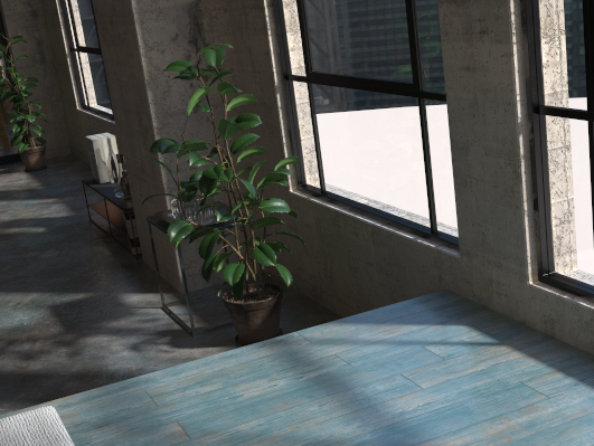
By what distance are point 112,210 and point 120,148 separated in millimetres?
1547

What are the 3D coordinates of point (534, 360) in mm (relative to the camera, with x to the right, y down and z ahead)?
(817, 474, 3396)

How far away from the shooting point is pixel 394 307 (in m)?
4.08

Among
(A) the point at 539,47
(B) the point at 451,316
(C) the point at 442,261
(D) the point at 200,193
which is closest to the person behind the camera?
(A) the point at 539,47

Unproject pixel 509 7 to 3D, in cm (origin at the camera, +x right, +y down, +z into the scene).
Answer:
(72, -73, 340)

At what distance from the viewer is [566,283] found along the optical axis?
352 cm

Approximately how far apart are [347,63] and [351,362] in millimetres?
1753

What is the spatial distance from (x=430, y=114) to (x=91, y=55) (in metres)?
6.56

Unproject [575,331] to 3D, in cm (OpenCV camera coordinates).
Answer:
(97, 38, 344)

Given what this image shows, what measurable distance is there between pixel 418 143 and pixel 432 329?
916 mm

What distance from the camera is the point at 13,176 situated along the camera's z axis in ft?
36.3

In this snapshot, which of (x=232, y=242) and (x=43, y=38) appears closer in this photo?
(x=232, y=242)

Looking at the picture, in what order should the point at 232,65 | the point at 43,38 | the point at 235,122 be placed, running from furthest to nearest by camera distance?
the point at 43,38
the point at 232,65
the point at 235,122

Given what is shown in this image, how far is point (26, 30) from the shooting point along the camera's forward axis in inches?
456

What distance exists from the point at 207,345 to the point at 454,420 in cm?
237

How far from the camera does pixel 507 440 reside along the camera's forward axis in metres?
2.88

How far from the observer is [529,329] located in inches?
145

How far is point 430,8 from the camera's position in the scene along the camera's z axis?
4.00m

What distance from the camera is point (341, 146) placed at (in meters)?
5.06

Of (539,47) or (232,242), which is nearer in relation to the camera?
(539,47)

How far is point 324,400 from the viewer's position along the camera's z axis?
3.31m

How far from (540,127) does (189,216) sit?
2.37 meters

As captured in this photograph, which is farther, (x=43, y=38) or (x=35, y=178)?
(x=43, y=38)
